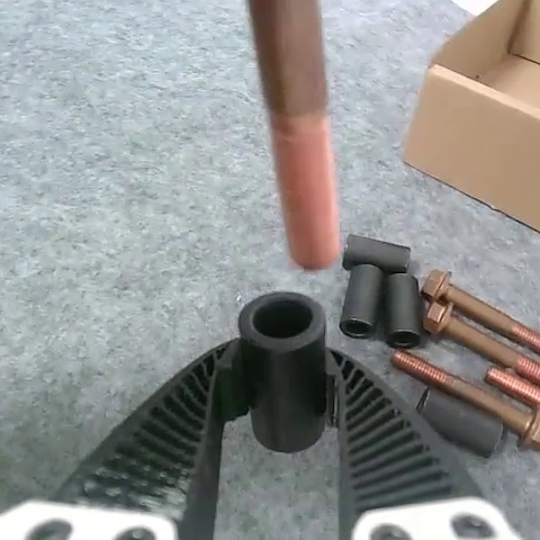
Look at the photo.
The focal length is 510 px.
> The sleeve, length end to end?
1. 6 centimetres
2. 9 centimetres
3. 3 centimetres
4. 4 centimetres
4
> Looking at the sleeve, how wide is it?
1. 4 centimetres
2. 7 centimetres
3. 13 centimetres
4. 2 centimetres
4
